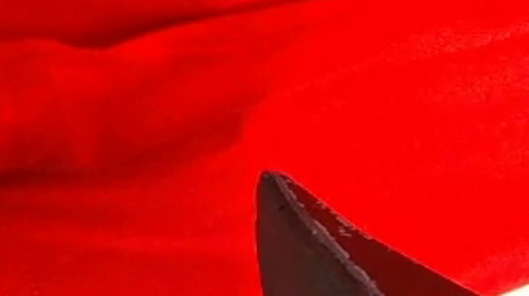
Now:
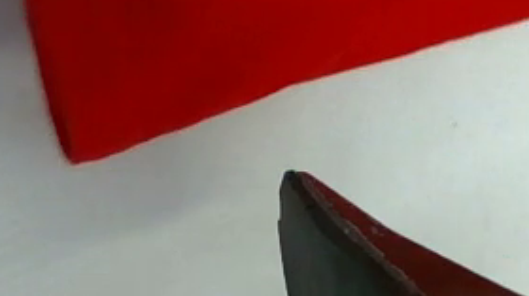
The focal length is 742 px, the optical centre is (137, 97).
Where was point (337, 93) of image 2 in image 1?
out of view
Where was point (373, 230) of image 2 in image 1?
on the gripper
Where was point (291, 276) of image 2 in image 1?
on the gripper
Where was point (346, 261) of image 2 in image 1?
on the gripper
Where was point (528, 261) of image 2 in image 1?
out of view
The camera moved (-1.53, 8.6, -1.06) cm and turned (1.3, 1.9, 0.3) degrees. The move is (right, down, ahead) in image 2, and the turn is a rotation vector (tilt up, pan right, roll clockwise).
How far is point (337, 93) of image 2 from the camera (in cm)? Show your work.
In image 1: out of view, so can't triangulate
Depth: about 23.3 cm
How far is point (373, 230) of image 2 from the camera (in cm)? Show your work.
In image 1: it moves with the camera, so can't triangulate
Depth: about 10.9 cm
